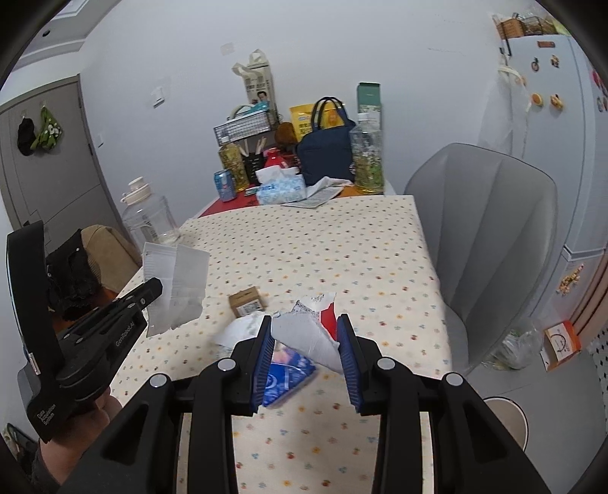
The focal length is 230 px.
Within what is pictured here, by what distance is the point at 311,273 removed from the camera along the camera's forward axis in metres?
0.395

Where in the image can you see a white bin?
(505,418)

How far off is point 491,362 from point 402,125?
3.790 ft

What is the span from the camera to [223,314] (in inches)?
13.80

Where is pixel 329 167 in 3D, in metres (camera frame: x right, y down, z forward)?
(0.080, -0.289, 0.682)

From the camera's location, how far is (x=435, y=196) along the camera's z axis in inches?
22.49

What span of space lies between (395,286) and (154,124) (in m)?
1.436

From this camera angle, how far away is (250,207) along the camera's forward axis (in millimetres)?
668

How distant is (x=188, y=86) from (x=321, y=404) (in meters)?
1.343

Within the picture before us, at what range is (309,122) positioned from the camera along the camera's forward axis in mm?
756

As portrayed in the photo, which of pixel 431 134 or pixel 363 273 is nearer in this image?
pixel 363 273

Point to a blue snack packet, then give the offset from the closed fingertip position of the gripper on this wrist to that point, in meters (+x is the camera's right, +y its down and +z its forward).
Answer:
(287,376), offset (-0.019, 0.088, 0.099)

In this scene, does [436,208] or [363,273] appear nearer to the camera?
[363,273]

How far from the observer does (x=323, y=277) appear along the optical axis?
0.382 m

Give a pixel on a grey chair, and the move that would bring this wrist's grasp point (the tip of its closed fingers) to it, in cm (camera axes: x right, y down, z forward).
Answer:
[490, 243], offset (46.3, -7.8, 31.2)

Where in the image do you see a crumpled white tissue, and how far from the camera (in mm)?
(239, 333), 293 mm

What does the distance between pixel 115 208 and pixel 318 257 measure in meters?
1.873

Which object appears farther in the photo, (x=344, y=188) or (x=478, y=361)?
(x=344, y=188)

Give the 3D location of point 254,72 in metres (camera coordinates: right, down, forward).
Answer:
(-0.197, -0.752, 0.690)

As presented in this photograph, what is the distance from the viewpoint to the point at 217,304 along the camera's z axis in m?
0.372

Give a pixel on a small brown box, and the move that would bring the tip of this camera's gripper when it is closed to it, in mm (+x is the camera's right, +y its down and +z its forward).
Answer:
(246, 301), offset (-83, 22, 193)

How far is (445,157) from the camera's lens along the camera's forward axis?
53.5 cm
